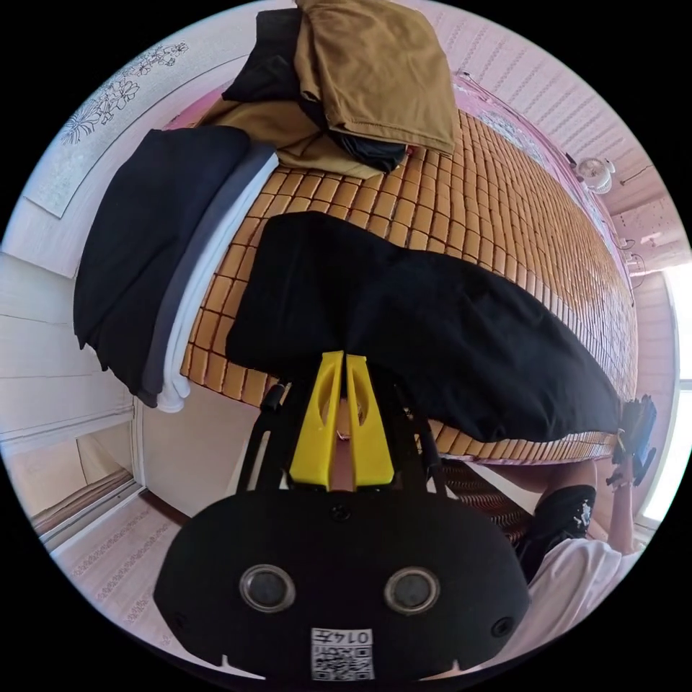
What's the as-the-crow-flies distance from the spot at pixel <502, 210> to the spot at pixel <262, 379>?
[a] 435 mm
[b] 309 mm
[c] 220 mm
[a] 435 mm
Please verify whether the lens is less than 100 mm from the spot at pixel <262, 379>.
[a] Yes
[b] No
[b] No
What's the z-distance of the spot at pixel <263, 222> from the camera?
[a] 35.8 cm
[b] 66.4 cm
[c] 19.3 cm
[c] 19.3 cm
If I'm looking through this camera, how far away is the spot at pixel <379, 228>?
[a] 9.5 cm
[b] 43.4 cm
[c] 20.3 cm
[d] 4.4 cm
[c] 20.3 cm
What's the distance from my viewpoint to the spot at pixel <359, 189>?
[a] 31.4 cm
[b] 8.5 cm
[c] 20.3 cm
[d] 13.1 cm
[c] 20.3 cm
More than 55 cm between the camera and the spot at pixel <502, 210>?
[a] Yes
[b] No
[b] No
